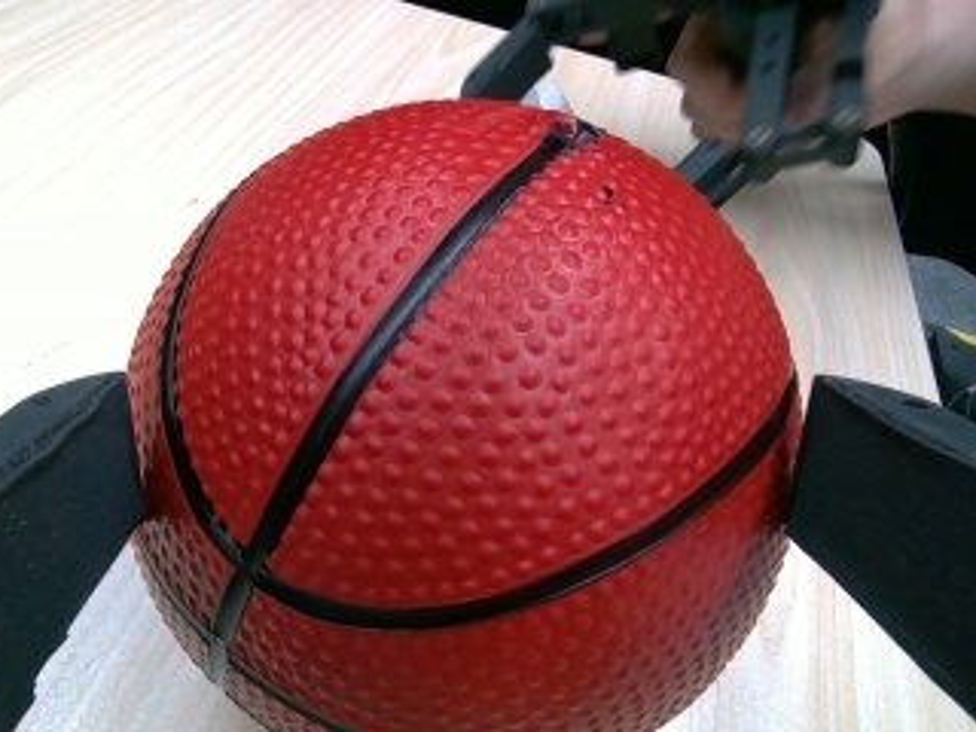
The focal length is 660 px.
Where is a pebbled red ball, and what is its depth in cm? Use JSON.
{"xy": [468, 413], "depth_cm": 6.9}
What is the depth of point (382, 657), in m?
0.08
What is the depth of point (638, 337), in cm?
7.2
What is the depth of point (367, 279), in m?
0.07
